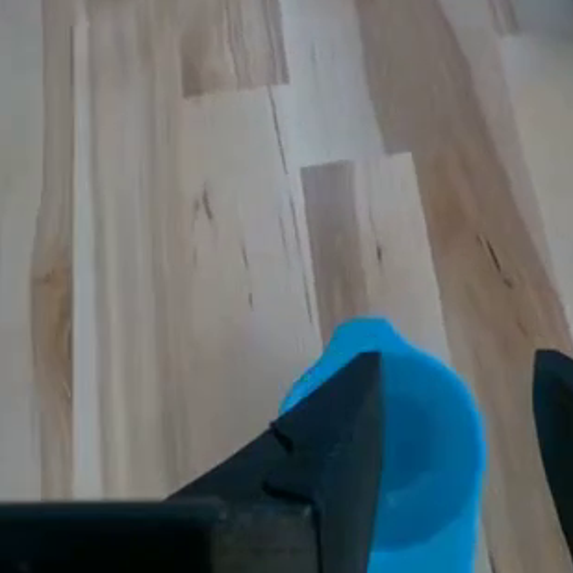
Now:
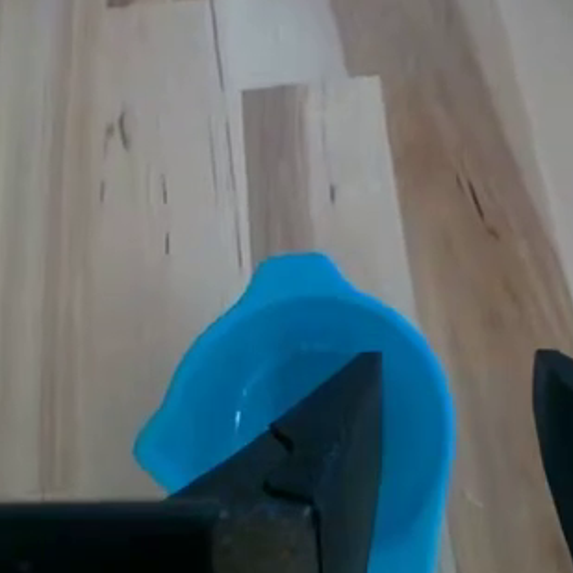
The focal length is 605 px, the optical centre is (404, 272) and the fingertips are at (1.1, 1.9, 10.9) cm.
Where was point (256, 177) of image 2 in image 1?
[317, 242]
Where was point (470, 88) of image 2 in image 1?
[486, 160]
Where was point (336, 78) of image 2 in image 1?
[376, 155]
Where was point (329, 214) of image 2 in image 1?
[377, 272]
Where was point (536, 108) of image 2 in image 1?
[540, 176]
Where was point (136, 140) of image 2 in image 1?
[218, 213]
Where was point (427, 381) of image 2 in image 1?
[463, 412]
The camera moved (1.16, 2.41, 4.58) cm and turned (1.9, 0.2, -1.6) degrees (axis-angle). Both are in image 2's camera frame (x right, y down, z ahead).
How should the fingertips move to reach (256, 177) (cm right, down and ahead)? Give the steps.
Match in image 1: (317, 242)
Lens distortion: small
Corrected for the turn = (317, 242) rotated by (-1.9, -0.2, 1.6) degrees = (316, 260)
Disparity in y = 260 - 177 = 83 px
Pixels from centre = 260 - 272 = -12 px
Depth = (focal length * move down - pixels from centre * move ahead) / disparity = (605 * 2.41 - (-12) * 4.58) / 83 = (1458.05 - (-54.96)) / 83 = 1513.01 / 83 = 18.2 cm
Right of the camera = (x - centre x) * depth / focal length = (256 - 404) * 18.2 / 605 = -4.5 cm
Down from the camera = (y - centre y) * depth / focal length = (177 - 272) * 18.2 / 605 = -2.9 cm
Offset = (right, down, depth) - fingertips = (-4.5, -2.9, 18.2) - (1.1, 1.9, 10.9) = (-5.6, -4.8, 7.3) cm
Between the fingers? no
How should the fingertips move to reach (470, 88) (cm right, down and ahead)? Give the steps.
Match in image 1: (486, 160)
Lens distortion: small
Corrected for the turn = (486, 160) rotated by (-1.9, -0.2, 1.6) degrees = (486, 183)
Disparity in y = 183 - 88 = 95 px
Pixels from centre = 183 - 272 = -89 px
Depth = (focal length * move down - pixels from centre * move ahead) / disparity = (605 * 2.41 - (-89) * 4.58) / 95 = (1458.05 - (-407.62)) / 95 = 1865.67 / 95 = 19.6 cm
Right of the camera = (x - centre x) * depth / focal length = (470 - 404) * 19.6 / 605 = 2.1 cm
Down from the camera = (y - centre y) * depth / focal length = (88 - 272) * 19.6 / 605 = -6.0 cm
Offset = (right, down, depth) - fingertips = (2.1, -6.0, 19.6) - (1.1, 1.9, 10.9) = (1.0, -7.9, 8.7) cm
Between the fingers? no
